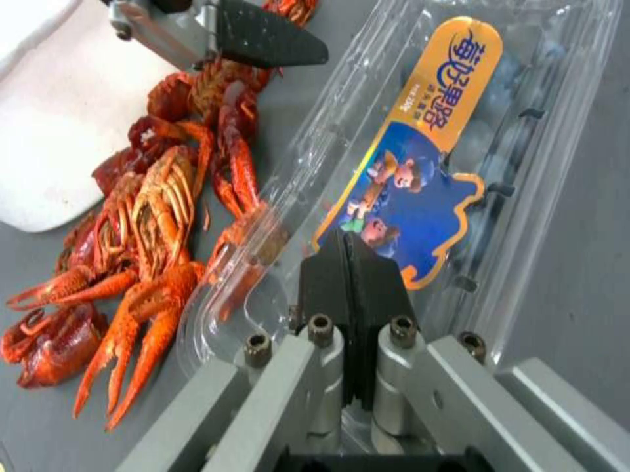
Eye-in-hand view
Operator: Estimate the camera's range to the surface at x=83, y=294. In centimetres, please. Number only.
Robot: 18.0
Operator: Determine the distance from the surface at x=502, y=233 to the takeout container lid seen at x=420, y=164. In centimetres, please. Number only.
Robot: 4.2
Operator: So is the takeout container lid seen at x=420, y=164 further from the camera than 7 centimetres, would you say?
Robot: Yep
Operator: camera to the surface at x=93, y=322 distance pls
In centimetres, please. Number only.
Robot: 17.0
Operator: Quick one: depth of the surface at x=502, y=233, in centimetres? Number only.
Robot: 13.8
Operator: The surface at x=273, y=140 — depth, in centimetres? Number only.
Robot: 22.0
